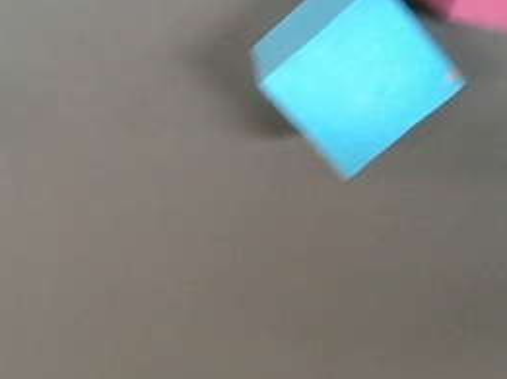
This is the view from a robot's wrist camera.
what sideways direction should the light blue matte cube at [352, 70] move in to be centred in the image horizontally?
Left
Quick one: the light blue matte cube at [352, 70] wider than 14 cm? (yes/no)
No
